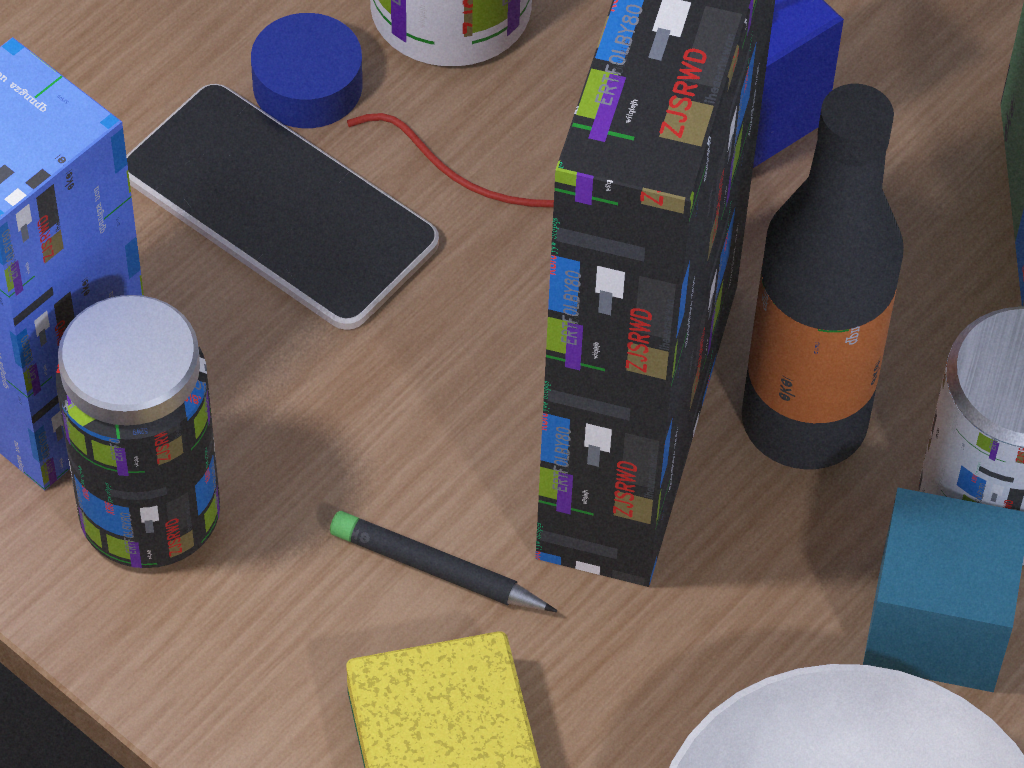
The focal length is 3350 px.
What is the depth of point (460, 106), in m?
1.672
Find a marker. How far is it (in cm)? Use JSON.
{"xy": [434, 562], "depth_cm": 151.5}
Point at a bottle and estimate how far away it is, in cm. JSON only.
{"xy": [826, 293], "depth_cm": 144.2}
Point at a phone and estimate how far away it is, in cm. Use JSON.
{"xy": [281, 206], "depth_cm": 162.6}
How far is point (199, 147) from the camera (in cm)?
164.4
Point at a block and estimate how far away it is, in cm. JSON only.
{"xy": [946, 589], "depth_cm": 145.7}
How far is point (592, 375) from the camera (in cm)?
139.2
